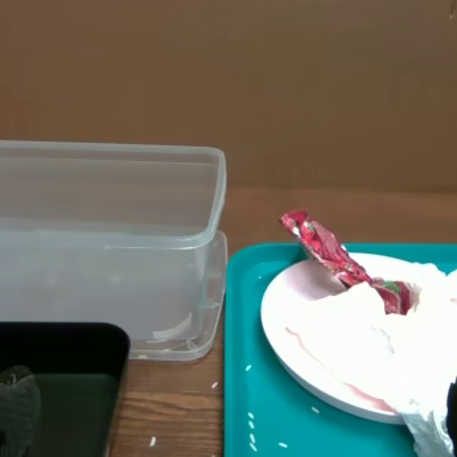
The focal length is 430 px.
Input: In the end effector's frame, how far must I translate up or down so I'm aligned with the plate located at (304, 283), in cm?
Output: down 13.4 cm
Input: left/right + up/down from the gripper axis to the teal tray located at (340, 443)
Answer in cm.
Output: right 6.0 cm and down 16.1 cm
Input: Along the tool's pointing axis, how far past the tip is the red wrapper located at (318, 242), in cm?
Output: 26.7 cm
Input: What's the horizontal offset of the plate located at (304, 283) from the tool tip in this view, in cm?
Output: right 5.3 cm
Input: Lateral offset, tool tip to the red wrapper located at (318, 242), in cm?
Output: right 6.4 cm
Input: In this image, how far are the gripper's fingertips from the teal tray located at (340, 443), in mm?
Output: 206 mm
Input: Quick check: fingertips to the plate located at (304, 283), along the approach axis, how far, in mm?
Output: 259 mm
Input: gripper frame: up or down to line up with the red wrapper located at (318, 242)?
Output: down
